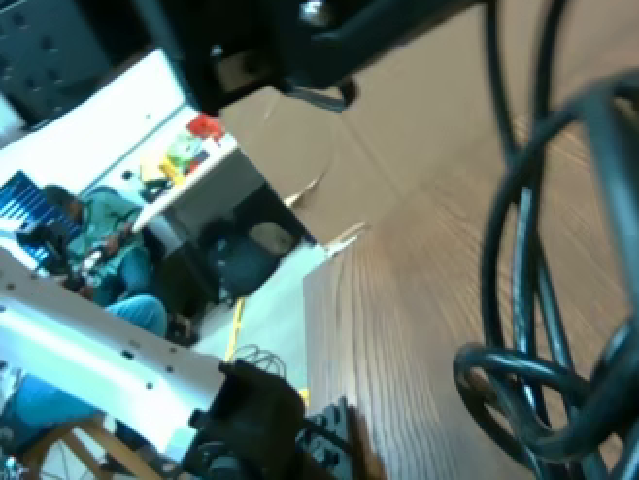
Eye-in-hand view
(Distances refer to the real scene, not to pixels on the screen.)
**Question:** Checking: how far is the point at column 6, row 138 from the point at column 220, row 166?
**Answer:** 3.35 m

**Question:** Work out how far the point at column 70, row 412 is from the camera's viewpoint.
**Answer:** 1.84 m

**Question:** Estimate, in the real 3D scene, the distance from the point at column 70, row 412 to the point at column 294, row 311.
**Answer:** 1.43 m

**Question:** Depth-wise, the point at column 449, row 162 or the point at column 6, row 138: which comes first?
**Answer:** the point at column 6, row 138

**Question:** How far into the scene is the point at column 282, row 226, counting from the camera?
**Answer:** 3.68 m

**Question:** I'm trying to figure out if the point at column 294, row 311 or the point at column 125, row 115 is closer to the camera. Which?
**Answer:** the point at column 294, row 311

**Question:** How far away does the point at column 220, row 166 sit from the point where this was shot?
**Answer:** 3.62 m

